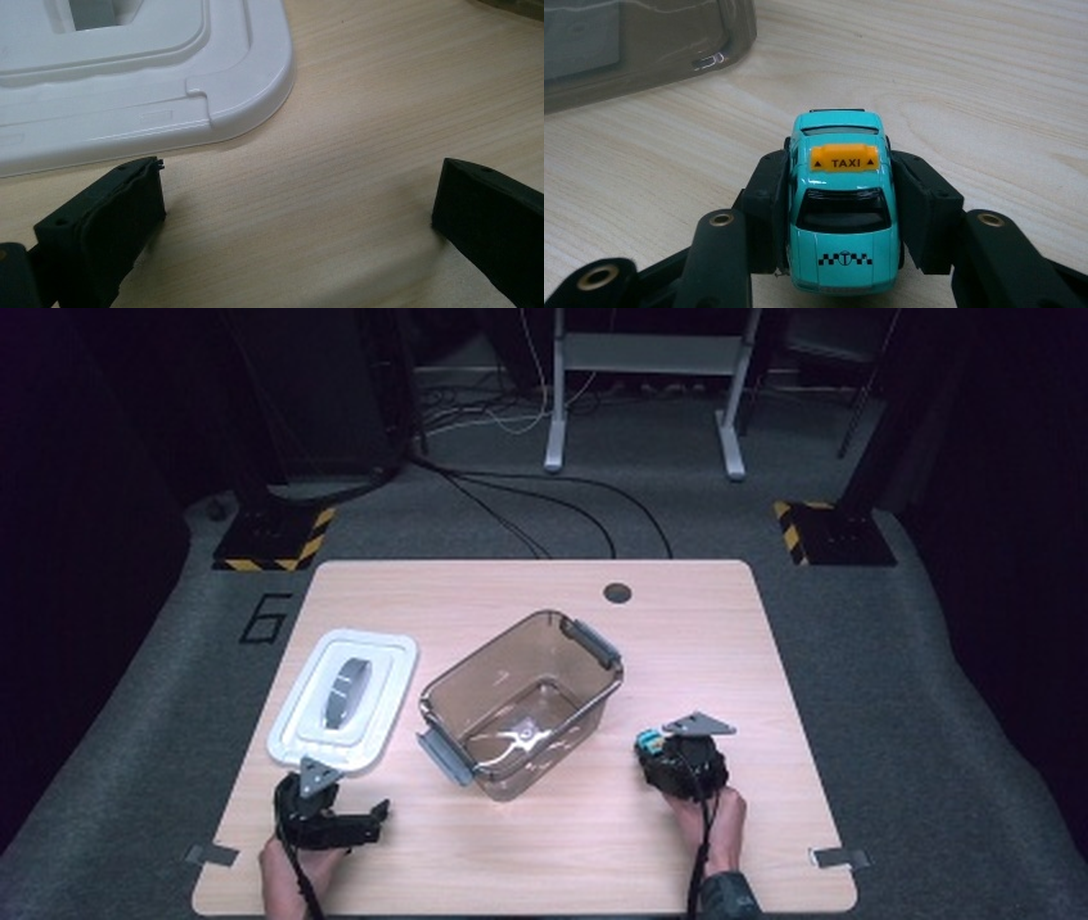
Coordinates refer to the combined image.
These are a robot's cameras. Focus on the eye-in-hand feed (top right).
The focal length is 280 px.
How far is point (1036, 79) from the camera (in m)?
0.14
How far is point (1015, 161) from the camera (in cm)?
12.2
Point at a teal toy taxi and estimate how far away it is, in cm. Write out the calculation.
Position in the image: (842, 217)
Edge pixels: (787, 203), (894, 202)
Apparent span = √((894 - 787)² + (203 - 202)²) = 107 px
Real span ≈ 2.9 cm
Depth = focal length · real span / apparent span = 280 · 2.9 / 107 = 7.6 cm
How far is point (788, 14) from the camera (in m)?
0.17
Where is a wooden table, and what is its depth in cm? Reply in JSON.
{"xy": [993, 78], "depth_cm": 14.5}
